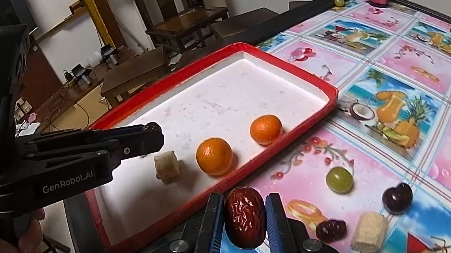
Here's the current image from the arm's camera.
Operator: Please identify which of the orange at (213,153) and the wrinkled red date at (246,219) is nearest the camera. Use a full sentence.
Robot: Measured from the camera, the closer of the orange at (213,153) and the wrinkled red date at (246,219) is the wrinkled red date.
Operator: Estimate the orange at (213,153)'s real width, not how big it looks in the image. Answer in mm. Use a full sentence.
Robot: The width of the orange at (213,153) is 36 millimeters.
